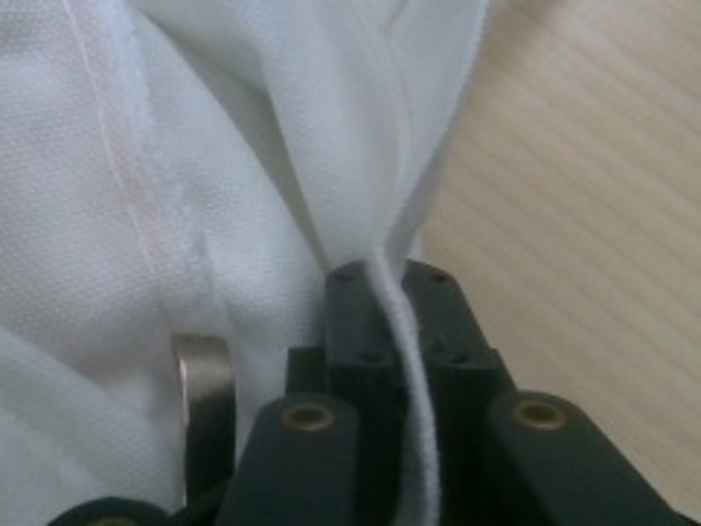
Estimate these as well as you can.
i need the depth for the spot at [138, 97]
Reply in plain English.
The range from the camera to the spot at [138, 97] is 12.3 centimetres.
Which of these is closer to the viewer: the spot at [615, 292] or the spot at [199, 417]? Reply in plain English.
Out of the spot at [615, 292] and the spot at [199, 417], closest to the camera is the spot at [199, 417].
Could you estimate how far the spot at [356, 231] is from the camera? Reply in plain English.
Judging by eye, the spot at [356, 231] is 11.9 centimetres from the camera.
